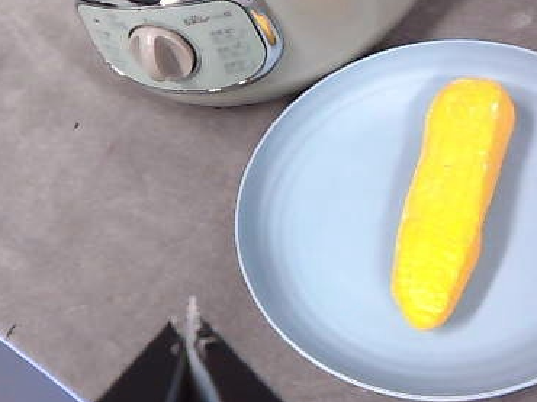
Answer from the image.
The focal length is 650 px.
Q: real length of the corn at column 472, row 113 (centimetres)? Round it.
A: about 13 centimetres
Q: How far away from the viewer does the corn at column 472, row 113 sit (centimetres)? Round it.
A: about 32 centimetres
